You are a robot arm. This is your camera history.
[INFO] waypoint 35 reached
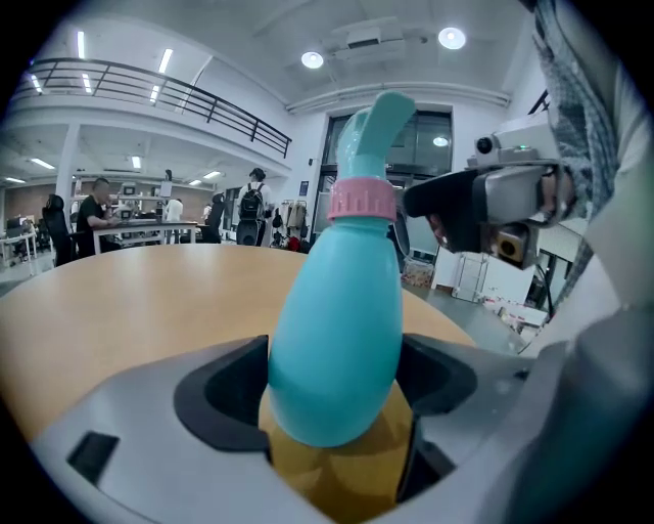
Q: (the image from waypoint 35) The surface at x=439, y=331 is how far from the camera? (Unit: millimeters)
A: Approx. 213 mm
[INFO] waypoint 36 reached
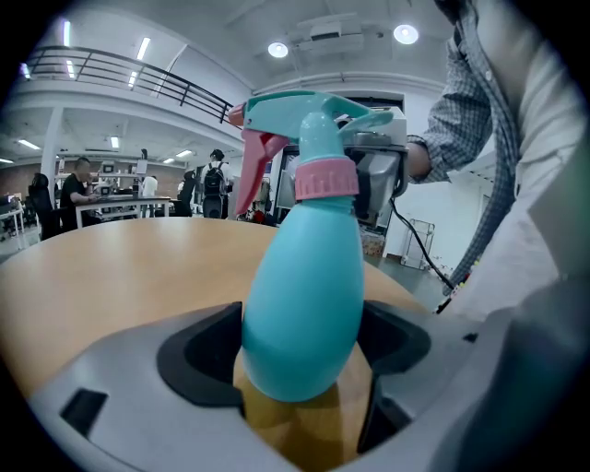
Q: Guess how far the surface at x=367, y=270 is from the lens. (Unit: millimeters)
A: Approx. 331 mm
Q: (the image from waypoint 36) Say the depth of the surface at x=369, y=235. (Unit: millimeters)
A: Approx. 3001 mm
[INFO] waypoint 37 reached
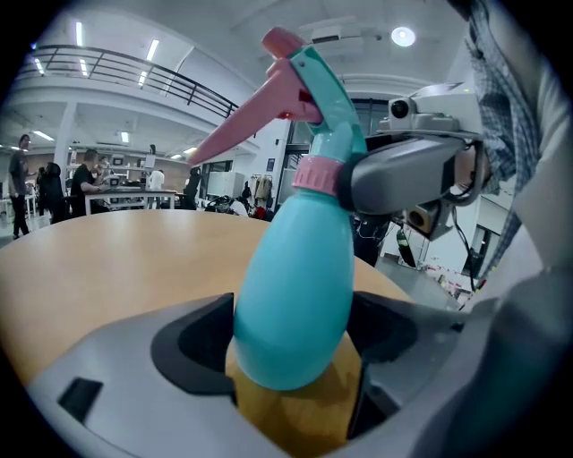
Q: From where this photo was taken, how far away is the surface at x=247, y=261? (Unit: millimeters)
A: Approx. 254 mm
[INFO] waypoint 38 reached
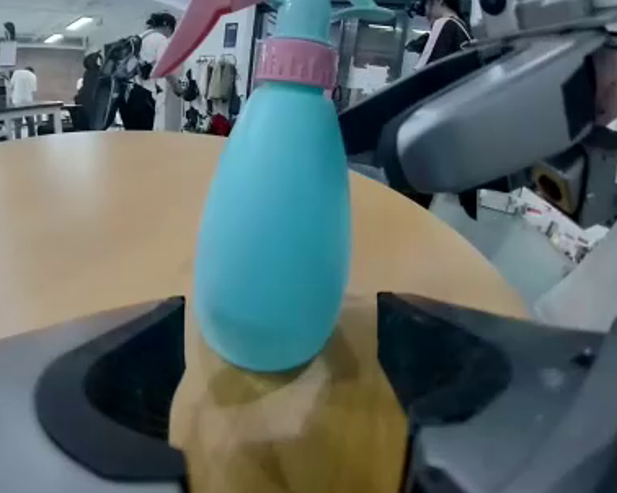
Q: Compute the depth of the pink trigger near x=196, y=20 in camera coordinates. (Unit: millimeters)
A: Approx. 82 mm
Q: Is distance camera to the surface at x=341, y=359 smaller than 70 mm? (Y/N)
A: N
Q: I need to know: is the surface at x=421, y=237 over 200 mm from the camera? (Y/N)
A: Y
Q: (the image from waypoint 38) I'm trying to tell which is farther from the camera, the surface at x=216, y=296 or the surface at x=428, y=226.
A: The surface at x=428, y=226
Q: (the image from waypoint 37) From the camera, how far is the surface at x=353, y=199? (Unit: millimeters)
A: Approx. 57 mm
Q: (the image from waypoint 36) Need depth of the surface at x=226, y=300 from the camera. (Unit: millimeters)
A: Approx. 161 mm
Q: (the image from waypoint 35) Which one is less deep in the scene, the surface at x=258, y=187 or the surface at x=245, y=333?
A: The surface at x=245, y=333
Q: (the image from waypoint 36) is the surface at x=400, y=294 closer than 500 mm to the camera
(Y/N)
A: Y
